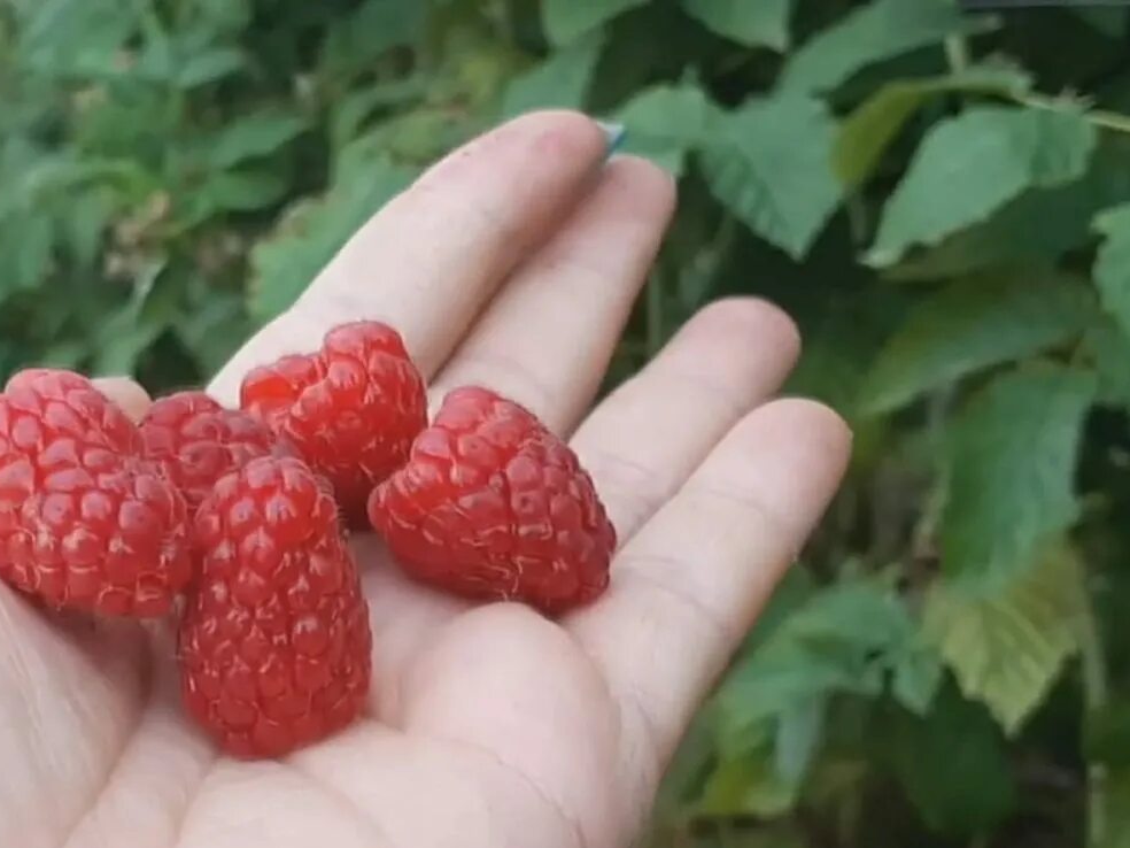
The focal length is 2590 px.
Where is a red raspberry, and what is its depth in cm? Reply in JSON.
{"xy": [272, 615], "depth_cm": 26.1}
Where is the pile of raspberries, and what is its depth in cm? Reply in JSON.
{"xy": [275, 516], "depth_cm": 26.0}
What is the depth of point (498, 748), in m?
0.258
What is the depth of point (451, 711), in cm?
26.6
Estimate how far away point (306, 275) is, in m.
0.336
